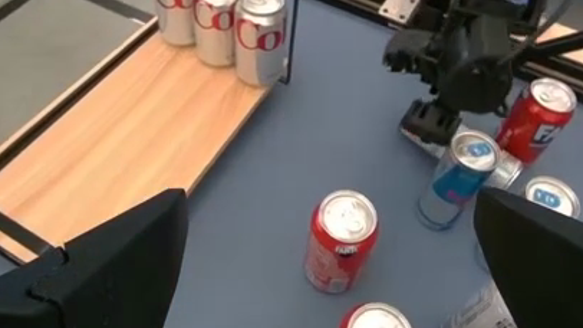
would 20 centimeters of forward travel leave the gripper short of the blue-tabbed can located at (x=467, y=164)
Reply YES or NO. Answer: YES
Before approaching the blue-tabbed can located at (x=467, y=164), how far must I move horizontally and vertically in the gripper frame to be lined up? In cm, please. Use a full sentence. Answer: It's 17.3 centimeters right and 14.3 centimeters down in the gripper's frame.
